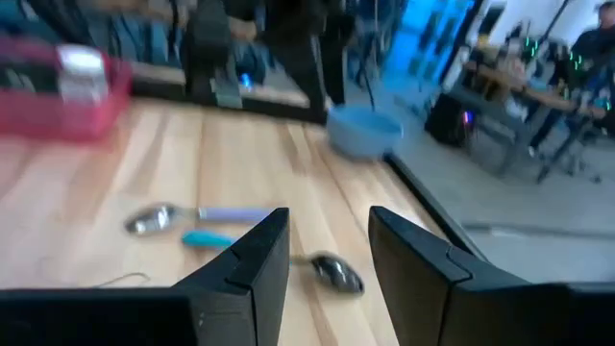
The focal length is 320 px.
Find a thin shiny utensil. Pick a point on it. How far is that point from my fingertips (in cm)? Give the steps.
Where the fingertips would meet: pixel (335, 226), depth ≈ 10.9 cm
Thin shiny utensil: pixel (157, 217), depth ≈ 34.0 cm
Forward = object depth - fingertip depth = 34.0 - 10.9 = 23.1 cm
Right of the fingertips ≈ -17.1 cm
Down from the fingertips ≈ 3.1 cm
Total distance = √(forward² + right² + down²) = √(23.1² + (-17.1)² + 3.1²) = 28.9 cm
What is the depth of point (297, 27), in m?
0.250
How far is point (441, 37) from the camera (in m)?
4.543
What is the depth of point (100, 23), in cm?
138.9
